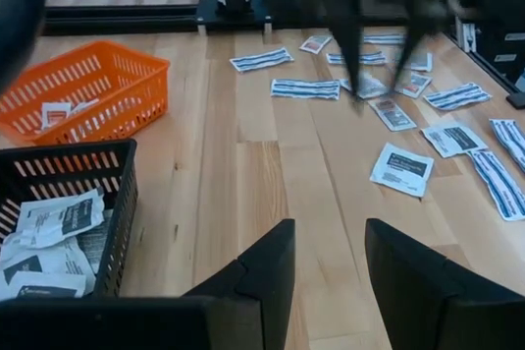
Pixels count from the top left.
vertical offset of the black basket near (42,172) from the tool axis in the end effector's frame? Down by 0.026m
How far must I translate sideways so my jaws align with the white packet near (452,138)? Right by 0.157m
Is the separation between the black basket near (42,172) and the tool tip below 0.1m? No
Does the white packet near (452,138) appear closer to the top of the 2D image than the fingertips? Yes
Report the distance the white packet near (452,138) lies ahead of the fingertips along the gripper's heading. Approximately 0.254m
